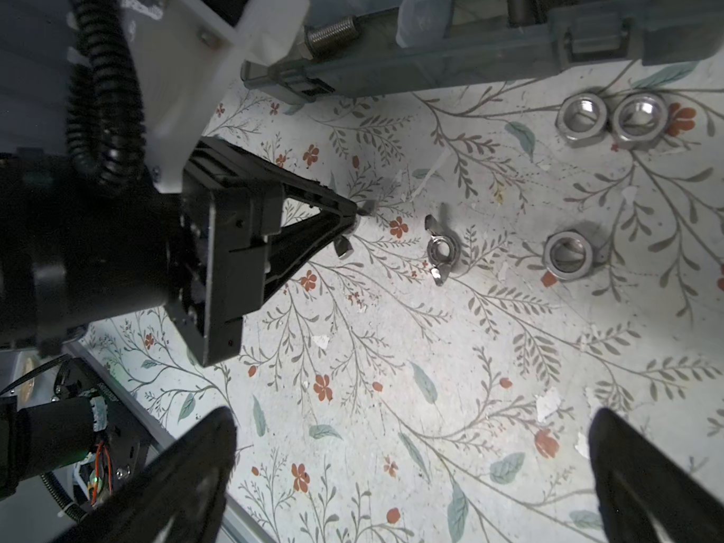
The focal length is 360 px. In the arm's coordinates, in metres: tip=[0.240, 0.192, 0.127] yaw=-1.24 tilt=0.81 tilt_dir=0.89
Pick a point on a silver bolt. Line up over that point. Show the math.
Silver bolt: pixel (332, 33)
Where the gripper would land: (513, 358)
Offset right in the image ~ -0.120 m
Offset up in the image ~ 0.220 m
Image right, in the arm's axes = (cos(yaw), sin(yaw)) = (cos(-1.24), sin(-1.24)) = (0.325, -0.946)
Image up, in the arm's axes = (-sin(yaw), cos(yaw)) = (0.946, 0.325)
Move = offset right * image right + offset up * image up = -0.120 * (0.325, -0.946) + 0.220 * (0.946, 0.325) = (0.169, 0.185) m
New position = tip + move = (0.240, 0.192) + (0.169, 0.185) = (0.409, 0.377) m
Length of the move = sqrt(0.169**2 + 0.185**2) = 0.251 m
Lined up before moving (within 0.02 m)? 0.251 >= 0.02, so no
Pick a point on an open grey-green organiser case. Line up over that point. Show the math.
Open grey-green organiser case: pixel (528, 50)
Where the gripper would land: (513, 358)
Offset right in the image ~ 0.026 m
Offset up in the image ~ 0.141 m
Image right, in the arm's axes = (cos(yaw), sin(yaw)) = (cos(-1.24), sin(-1.24)) = (0.325, -0.946)
Image up, in the arm's axes = (-sin(yaw), cos(yaw)) = (0.946, 0.325)
Move = offset right * image right + offset up * image up = 0.026 * (0.325, -0.946) + 0.141 * (0.946, 0.325) = (0.142, 0.021) m
New position = tip + move = (0.240, 0.192) + (0.142, 0.021) = (0.382, 0.213) m
Length of the move = sqrt(0.142**2 + 0.021**2) = 0.144 m
Lined up before moving (within 0.02 m)? 0.144 >= 0.02, so no
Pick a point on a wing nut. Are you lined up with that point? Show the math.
Wing nut: pixel (439, 247)
Where the gripper would land: (513, 358)
Offset right in the image ~ -0.042 m
Offset up in the image ~ 0.061 m
Image right, in the arm's axes = (cos(yaw), sin(yaw)) = (cos(-1.24), sin(-1.24)) = (0.325, -0.946)
Image up, in the arm's axes = (-sin(yaw), cos(yaw)) = (0.946, 0.325)
Move = offset right * image right + offset up * image up = -0.042 * (0.325, -0.946) + 0.061 * (0.946, 0.325) = (0.044, 0.060) m
New position = tip + move = (0.240, 0.192) + (0.044, 0.060) = (0.284, 0.252) m
Length of the move = sqrt(0.044**2 + 0.060**2) = 0.074 m
Lined up (within 0.02 m)? 0.074 >= 0.02, so no
